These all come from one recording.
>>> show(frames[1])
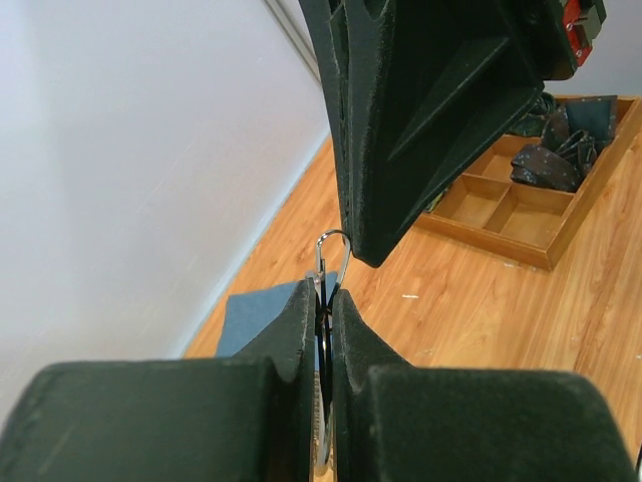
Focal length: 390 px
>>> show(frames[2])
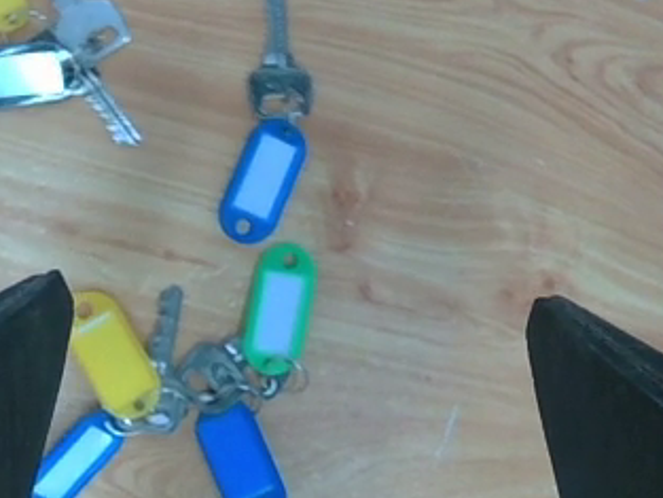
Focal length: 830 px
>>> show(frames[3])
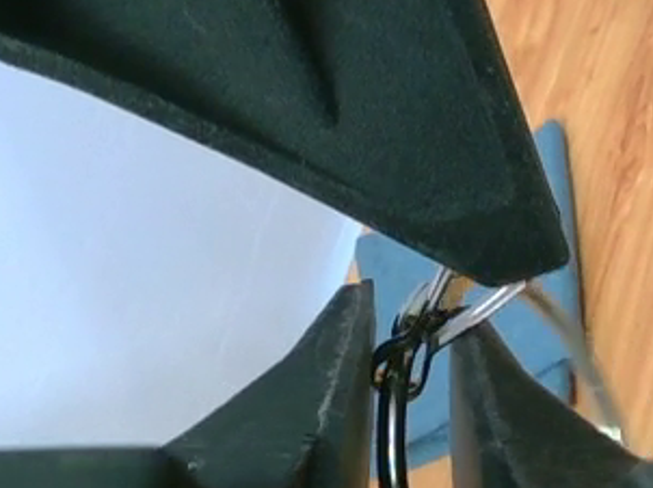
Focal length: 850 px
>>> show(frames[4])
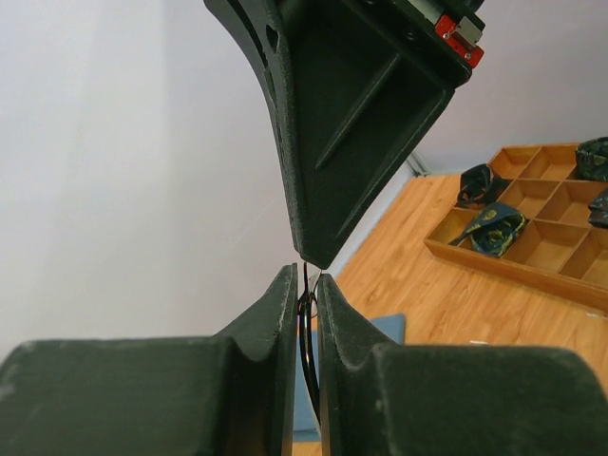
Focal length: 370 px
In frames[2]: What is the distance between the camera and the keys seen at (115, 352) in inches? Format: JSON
{"result_in": 11.6}
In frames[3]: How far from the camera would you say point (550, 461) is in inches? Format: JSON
{"result_in": 2.9}
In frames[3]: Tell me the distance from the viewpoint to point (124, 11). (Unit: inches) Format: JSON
{"result_in": 4.4}
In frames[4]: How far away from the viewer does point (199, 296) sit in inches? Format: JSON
{"result_in": 30.5}
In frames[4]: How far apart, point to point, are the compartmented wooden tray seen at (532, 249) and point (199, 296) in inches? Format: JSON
{"result_in": 24.4}
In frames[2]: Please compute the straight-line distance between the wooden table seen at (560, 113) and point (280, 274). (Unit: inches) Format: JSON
{"result_in": 5.3}
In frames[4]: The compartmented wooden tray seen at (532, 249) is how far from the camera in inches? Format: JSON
{"result_in": 22.5}
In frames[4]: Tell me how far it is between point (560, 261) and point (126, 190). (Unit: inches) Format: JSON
{"result_in": 29.2}
